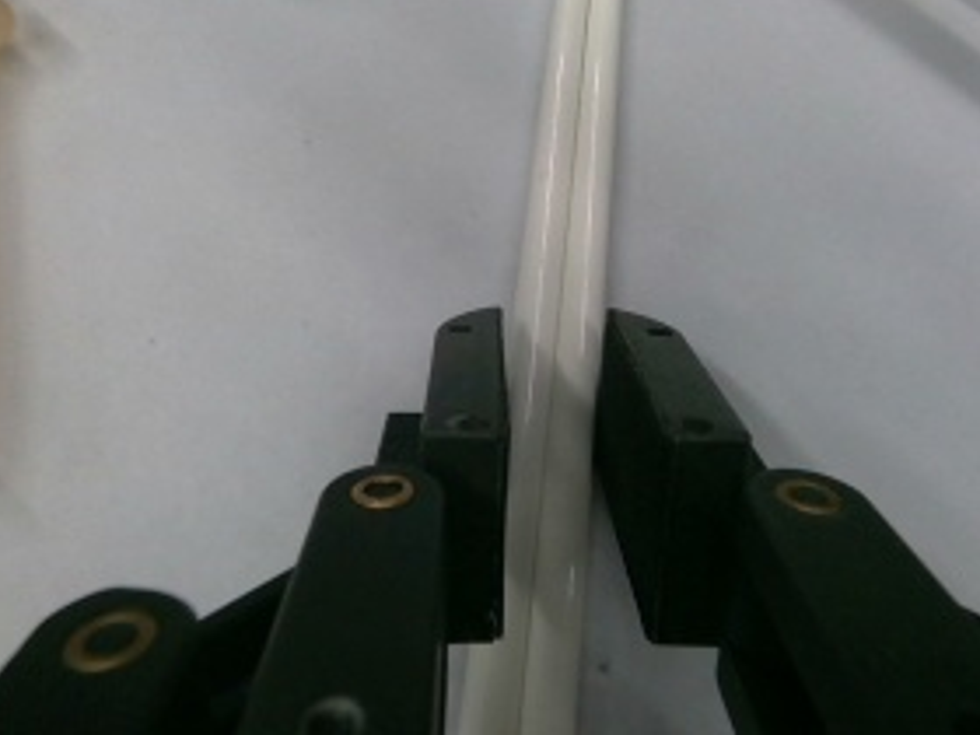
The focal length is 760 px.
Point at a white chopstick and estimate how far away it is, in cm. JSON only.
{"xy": [519, 698], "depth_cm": 8.3}
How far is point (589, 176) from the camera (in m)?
0.12
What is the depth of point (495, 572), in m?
0.07
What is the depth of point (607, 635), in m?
0.09
